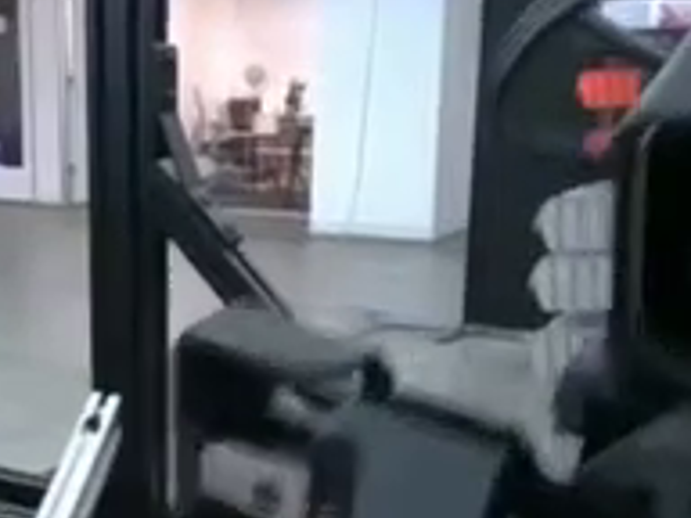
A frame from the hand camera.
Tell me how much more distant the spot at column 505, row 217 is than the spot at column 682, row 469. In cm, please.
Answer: 426.4
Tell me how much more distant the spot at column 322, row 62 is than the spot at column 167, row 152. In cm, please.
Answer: 473.5
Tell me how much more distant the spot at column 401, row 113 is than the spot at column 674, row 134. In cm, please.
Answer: 521.2
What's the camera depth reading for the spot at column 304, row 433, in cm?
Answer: 18.5
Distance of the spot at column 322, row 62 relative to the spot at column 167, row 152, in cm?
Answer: 480.4
